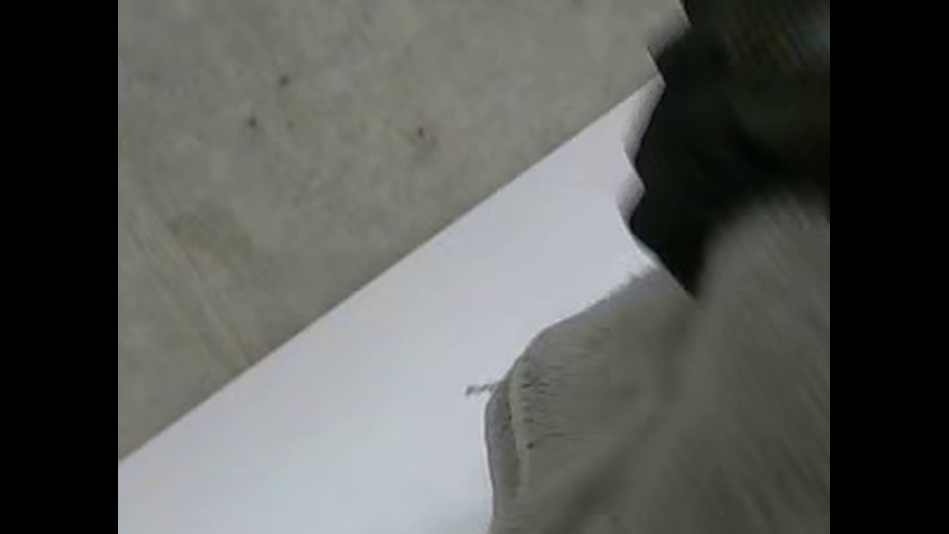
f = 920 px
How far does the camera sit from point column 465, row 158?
777 mm
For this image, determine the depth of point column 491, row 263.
643 mm
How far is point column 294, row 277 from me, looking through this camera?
719 mm
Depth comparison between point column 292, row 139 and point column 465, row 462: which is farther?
Point column 292, row 139
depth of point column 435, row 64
754 mm
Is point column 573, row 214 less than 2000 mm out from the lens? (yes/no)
Yes
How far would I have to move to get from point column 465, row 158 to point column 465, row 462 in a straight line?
385 mm
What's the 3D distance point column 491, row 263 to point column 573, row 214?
67 mm
